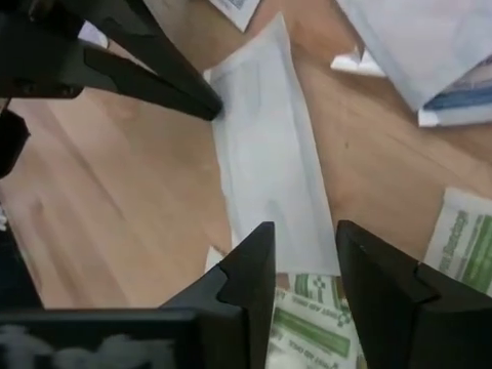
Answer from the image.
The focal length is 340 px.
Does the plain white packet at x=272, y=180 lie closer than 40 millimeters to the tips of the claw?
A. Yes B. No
A. Yes
